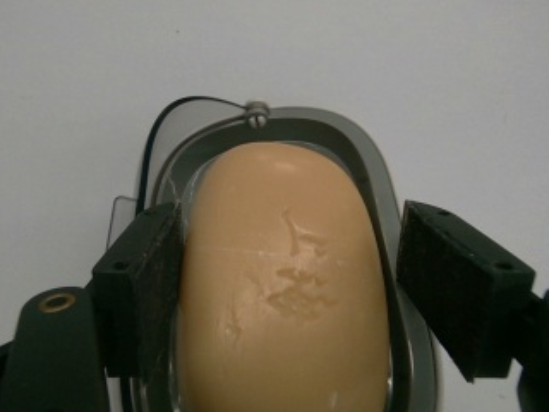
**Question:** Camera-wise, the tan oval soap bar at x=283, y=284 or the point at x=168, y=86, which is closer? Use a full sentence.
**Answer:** Between the tan oval soap bar at x=283, y=284 and the point at x=168, y=86, the lens is nearest to the tan oval soap bar at x=283, y=284.

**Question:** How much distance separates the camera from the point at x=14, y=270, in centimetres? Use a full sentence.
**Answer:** From the lens, the point at x=14, y=270 is about 14.7 cm away.

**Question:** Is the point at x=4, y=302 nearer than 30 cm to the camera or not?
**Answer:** Yes

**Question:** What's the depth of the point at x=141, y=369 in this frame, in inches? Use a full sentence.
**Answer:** From the viewpoint of this photo, the point at x=141, y=369 is 2.7 in away.

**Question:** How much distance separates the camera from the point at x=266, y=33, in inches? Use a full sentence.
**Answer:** From the viewpoint of this photo, the point at x=266, y=33 is 9.7 in away.

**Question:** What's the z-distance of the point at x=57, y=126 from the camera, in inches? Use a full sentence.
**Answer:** In this image, the depth of the point at x=57, y=126 is roughly 7.3 in.

